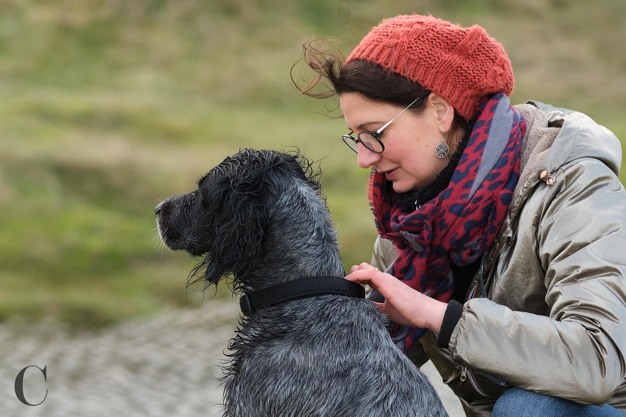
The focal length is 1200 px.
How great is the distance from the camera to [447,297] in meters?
5.42

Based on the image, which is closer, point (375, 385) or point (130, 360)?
point (375, 385)

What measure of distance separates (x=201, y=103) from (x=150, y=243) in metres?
6.70

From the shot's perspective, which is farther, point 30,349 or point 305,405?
point 30,349

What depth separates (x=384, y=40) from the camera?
5.14 metres

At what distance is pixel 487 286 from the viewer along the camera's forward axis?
515 centimetres

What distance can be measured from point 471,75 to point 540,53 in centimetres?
2199

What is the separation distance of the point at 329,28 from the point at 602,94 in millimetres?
5829

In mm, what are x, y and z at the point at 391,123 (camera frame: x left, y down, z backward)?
(-332, -361, -5098)

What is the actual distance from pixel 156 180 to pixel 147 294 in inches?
171

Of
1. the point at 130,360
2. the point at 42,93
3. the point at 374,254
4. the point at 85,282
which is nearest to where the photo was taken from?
the point at 374,254

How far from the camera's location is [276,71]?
80.6ft

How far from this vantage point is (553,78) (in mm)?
25047

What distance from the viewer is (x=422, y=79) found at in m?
5.08

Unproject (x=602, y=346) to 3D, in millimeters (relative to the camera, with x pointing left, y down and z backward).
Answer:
(-961, 459, -3988)

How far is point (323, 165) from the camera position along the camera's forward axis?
19.2 metres

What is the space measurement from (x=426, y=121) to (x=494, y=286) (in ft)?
2.54

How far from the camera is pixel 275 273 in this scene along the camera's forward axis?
15.9 feet

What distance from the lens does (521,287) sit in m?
4.81

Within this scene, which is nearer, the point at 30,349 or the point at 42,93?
the point at 30,349

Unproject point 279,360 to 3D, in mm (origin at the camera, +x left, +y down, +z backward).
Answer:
(124, 562, -4434)

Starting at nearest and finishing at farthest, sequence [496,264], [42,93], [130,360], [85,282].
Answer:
[496,264] < [130,360] < [85,282] < [42,93]

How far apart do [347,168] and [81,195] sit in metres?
4.34
